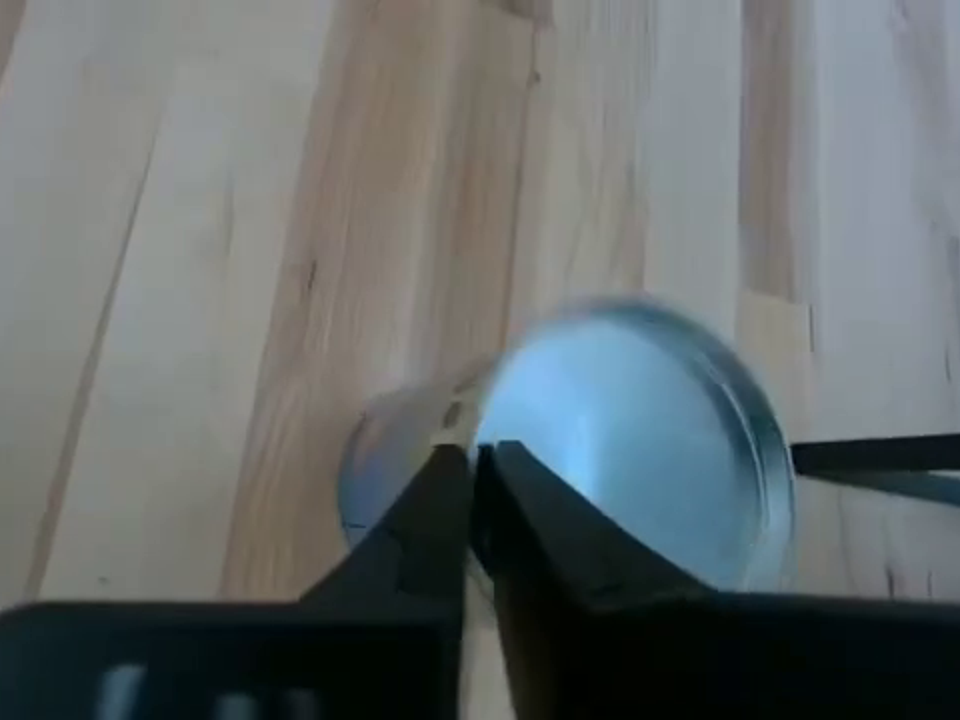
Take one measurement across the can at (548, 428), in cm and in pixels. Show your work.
Real size: about 10.8 cm
Endpoints: (370, 407), (789, 457)
Size in pixels = sqrt((789 - 370)^2 + (457 - 407)^2) = 422 px
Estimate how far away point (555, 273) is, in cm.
21.8
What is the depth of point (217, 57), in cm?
19.4
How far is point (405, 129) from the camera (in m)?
0.21
